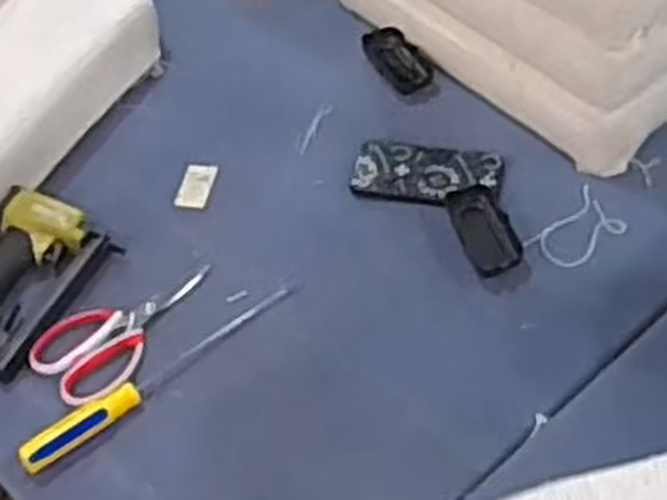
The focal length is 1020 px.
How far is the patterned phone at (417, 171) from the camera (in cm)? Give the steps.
Edges: (352, 164), (503, 181)
Actual size parallel to the image plane ~ 16.7 cm
Size in the image = sqrt((503 - 352)**2 + (181 - 164)**2) = 152 px
Depth = focal length * actual size / size in the image = 1020 * 16.7 / 152 = 112.1 cm
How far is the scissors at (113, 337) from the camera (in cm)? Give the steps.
Edges: (28, 352), (203, 281)
Actual size parallel to the image plane ~ 18.4 cm
Size in the image = sqrt((203 - 28)**2 + (352 - 281)**2) = 189 px
Depth = focal length * actual size / size in the image = 1020 * 18.4 / 189 = 99.3 cm
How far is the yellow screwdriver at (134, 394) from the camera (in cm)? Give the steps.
Edges: (20, 465), (287, 288)
Actual size parallel to the image plane ~ 30.1 cm
Size in the image = sqrt((287 - 20)**2 + (465 - 288)**2) = 320 px
Depth = focal length * actual size / size in the image = 1020 * 30.1 / 320 = 95.9 cm
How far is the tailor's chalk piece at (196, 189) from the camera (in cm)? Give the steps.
Edges: (204, 164), (187, 208)
Actual size parallel to the image plane ~ 5.3 cm
Size in the image = sqrt((204 - 187)**2 + (208 - 164)**2) = 47 px
Depth = focal length * actual size / size in the image = 1020 * 5.3 / 47 = 115.0 cm
